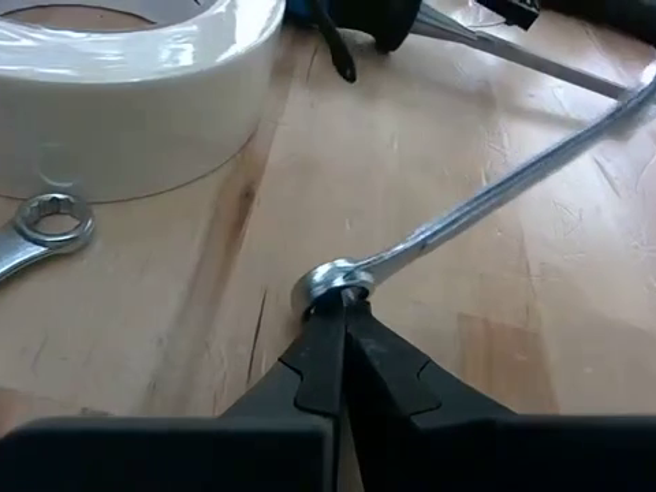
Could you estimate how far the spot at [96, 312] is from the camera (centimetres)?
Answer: Around 12.0 centimetres.
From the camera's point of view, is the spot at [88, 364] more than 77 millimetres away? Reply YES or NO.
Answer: YES.
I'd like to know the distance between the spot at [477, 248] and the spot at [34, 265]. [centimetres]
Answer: Around 15.0 centimetres.
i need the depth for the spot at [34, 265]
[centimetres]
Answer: Around 12.4 centimetres.
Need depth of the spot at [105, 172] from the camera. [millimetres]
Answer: Around 135 millimetres.
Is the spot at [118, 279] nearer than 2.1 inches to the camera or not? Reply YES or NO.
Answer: NO.
